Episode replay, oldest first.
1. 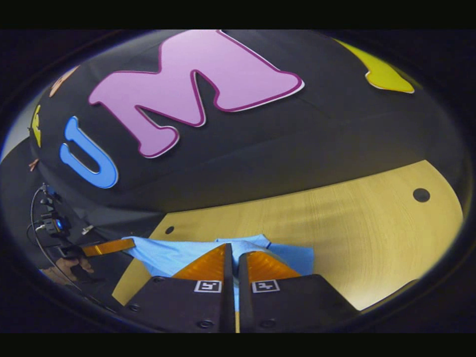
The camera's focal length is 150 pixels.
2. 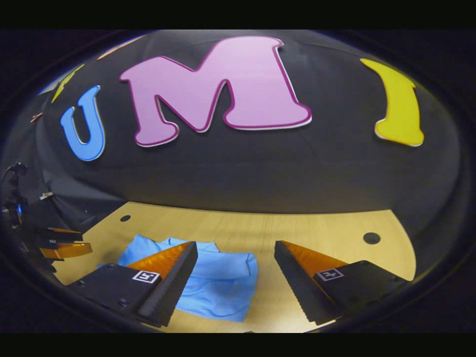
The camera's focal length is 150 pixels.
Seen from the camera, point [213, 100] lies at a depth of 22.2 cm.
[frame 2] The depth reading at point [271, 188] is 36.5 cm.
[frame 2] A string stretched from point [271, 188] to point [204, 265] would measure 26.2 cm.
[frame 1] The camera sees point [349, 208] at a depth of 28.9 cm.
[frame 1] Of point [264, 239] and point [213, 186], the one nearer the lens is point [264, 239].
